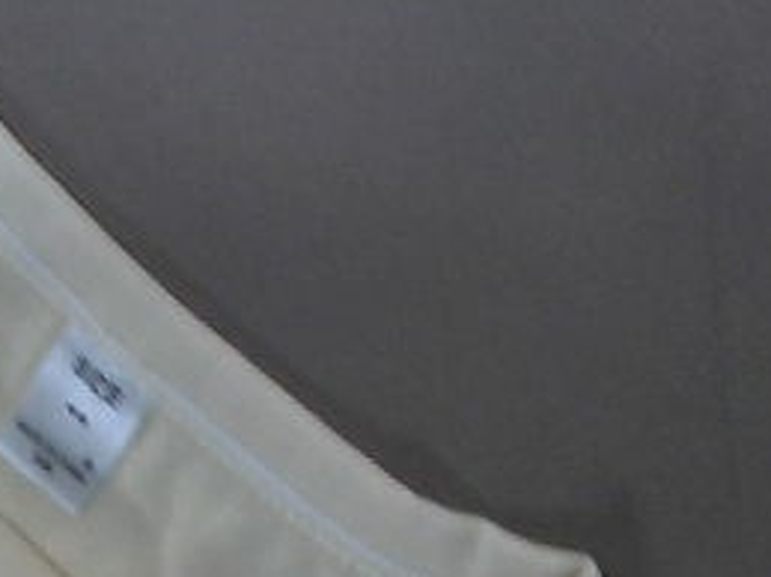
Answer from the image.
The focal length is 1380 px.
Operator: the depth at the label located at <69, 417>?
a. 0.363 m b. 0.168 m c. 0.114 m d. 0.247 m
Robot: d.
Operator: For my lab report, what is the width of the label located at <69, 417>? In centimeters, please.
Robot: 2.2 cm.
